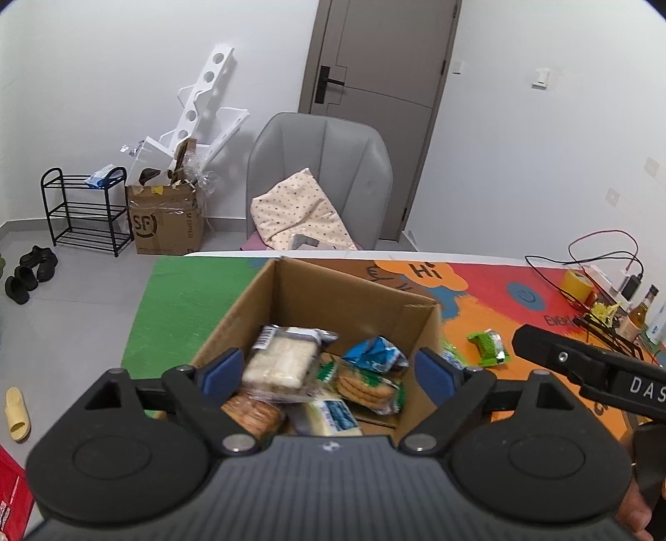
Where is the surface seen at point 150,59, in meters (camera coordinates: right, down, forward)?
(-1.010, -1.236, 1.199)

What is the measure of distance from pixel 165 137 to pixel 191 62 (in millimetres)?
462

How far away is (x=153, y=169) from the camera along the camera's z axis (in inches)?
55.37

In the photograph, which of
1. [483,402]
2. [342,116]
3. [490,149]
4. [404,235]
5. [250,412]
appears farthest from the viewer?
[404,235]

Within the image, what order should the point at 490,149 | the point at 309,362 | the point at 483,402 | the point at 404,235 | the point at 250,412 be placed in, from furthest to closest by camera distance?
the point at 404,235 → the point at 490,149 → the point at 309,362 → the point at 250,412 → the point at 483,402

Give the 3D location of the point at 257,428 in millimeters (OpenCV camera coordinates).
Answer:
(-48, 100, 186)

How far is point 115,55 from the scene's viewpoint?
43.41 inches

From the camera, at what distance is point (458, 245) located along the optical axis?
5.266ft

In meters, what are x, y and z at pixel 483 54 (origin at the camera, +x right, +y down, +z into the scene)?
(0.856, -1.246, 1.223)

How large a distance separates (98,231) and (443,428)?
2.28 meters

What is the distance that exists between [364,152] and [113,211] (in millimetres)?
1515

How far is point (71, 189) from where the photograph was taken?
1.48 meters

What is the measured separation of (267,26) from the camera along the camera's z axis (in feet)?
4.16

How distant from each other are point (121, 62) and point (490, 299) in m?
2.06

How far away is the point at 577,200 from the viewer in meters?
0.84

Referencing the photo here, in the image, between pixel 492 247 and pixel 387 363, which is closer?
pixel 387 363

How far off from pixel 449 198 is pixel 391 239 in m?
0.67

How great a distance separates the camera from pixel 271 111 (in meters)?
1.59

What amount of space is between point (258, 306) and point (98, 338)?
4.177 ft

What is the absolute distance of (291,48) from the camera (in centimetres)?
138.3

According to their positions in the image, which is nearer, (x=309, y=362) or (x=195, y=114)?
(x=309, y=362)

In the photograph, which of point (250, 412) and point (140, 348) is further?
point (140, 348)

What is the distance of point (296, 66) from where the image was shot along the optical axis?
1.46 m
